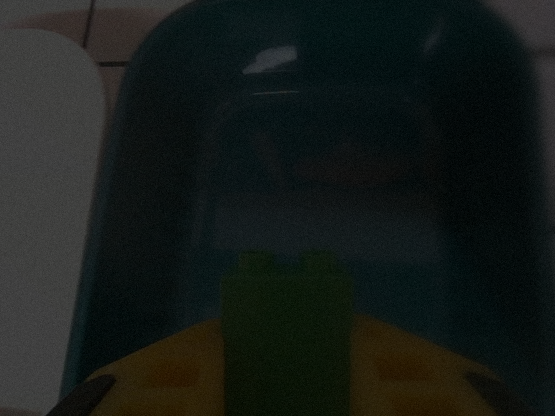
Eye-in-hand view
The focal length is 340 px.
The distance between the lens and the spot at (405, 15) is 14.3 cm.
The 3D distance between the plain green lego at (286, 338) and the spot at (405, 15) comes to 13.9 cm.
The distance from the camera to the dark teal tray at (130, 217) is 15.1 cm.
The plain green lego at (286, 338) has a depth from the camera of 7.9 cm.
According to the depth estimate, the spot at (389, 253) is 17.7 cm from the camera.
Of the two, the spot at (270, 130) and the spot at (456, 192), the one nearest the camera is the spot at (456, 192).
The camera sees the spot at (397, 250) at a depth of 17.7 cm.
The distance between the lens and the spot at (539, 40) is 19.1 cm.
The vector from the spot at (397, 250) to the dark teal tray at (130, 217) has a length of 13.0 cm.
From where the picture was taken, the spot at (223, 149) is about 20.0 cm away.
